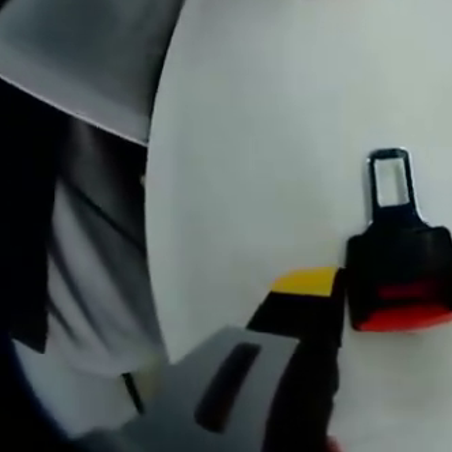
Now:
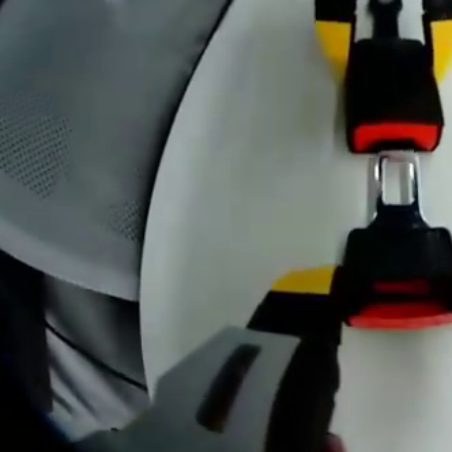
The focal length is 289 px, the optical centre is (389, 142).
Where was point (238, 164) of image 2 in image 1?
[231, 17]
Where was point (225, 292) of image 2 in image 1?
[223, 84]
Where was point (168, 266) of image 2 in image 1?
[178, 93]
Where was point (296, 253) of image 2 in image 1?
[274, 43]
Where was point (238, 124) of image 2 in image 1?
[228, 1]
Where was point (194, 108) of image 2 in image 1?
[193, 7]
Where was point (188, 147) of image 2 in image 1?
[192, 25]
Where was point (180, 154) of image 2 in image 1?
[186, 31]
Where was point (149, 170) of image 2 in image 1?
[159, 57]
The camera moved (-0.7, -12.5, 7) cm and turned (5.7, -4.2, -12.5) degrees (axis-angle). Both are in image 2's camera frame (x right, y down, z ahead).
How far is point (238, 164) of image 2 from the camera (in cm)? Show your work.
Match in image 1: (231, 17)
Lens distortion: too large to triangulate
Depth ≈ 15.4 cm
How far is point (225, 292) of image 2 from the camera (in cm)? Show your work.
Match in image 1: (223, 84)
Lens distortion: too large to triangulate
Depth ≈ 11.9 cm
